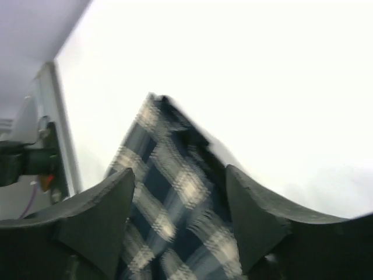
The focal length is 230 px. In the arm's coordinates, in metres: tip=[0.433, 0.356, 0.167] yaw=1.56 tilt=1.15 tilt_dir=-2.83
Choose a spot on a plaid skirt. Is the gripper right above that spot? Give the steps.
Plaid skirt: at (169, 192)
Going straight down, the gripper lands at: (253, 174)
Gap right in the image ≈ -0.095 m
Gap up in the image ≈ -0.019 m
Image right, in the arm's axes = (cos(yaw), sin(yaw)) = (cos(1.56), sin(1.56)) = (0.011, 1.000)
Image up, in the arm's axes = (-sin(yaw), cos(yaw)) = (-1.000, 0.011)
Move = gap right * image right + gap up * image up = -0.095 * (0.011, 1.000) + (-0.019) * (-1.000, 0.011) = (0.018, -0.095) m
Goal = tip + move = (0.433, 0.356) + (0.018, -0.095) = (0.451, 0.261) m
Length of the move = sqrt(0.018^2 + (-0.095)^2) = 0.097 m
Lined up (within 0.02 m)? 0.097 >= 0.02, so no
